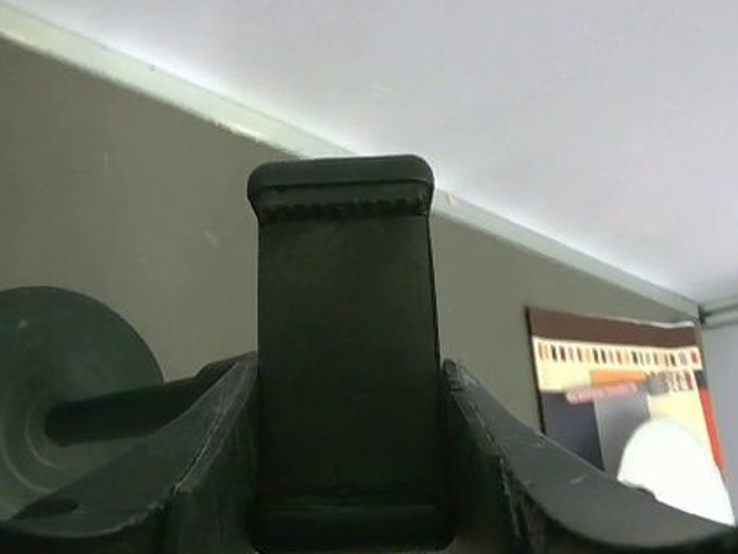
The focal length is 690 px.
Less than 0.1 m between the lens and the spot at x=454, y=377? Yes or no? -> No.
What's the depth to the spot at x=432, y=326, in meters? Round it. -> 0.14 m.
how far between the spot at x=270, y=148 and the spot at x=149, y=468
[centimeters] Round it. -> 49 cm.
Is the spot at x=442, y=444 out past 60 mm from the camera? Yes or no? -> Yes.
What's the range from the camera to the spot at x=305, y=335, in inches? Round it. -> 5 in.
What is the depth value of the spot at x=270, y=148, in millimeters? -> 548 mm.
